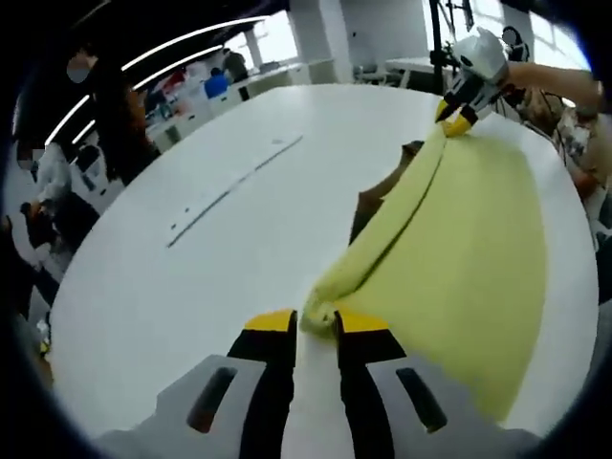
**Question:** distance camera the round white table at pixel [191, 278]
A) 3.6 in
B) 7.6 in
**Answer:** B

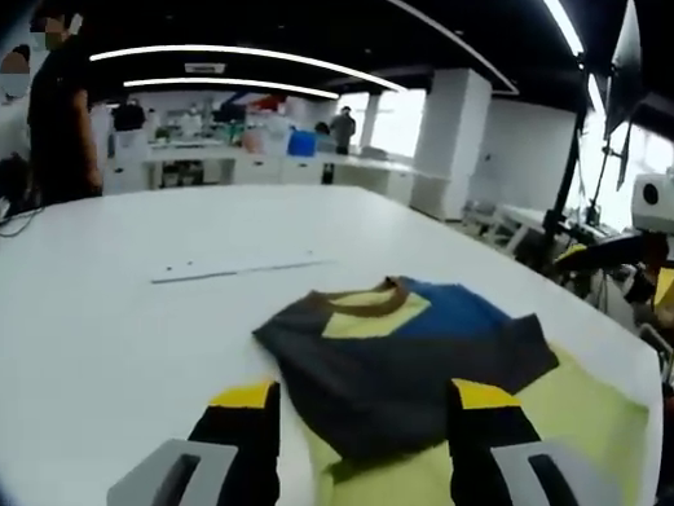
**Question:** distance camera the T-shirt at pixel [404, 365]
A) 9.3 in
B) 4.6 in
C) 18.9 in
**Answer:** A

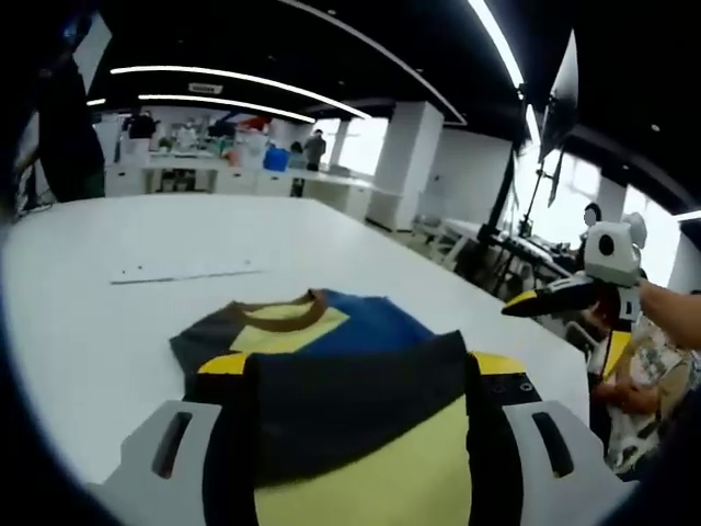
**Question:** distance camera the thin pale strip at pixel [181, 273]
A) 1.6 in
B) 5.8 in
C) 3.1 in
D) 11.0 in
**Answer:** D

